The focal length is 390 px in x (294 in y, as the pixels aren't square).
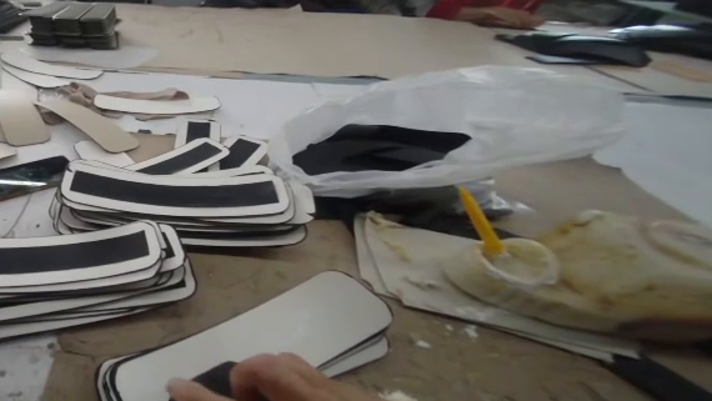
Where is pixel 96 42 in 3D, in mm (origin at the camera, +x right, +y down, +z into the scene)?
(-627, -575, 868)

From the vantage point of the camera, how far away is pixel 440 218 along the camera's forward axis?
0.639m

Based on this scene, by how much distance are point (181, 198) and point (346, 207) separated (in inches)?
9.96

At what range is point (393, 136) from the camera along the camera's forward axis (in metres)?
0.704

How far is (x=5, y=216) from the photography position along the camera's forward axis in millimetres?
361

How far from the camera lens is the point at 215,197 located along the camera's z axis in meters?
0.423

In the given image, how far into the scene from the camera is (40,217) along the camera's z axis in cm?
38.3

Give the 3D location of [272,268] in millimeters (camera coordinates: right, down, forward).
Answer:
(-83, 102, 464)

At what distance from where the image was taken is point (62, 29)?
79.9cm

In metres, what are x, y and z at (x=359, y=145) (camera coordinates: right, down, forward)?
(0.008, -0.111, 0.684)

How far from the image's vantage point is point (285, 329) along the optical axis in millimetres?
378

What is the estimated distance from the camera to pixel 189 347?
325mm

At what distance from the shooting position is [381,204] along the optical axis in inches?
23.80

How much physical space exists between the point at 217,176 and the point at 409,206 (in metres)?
0.265
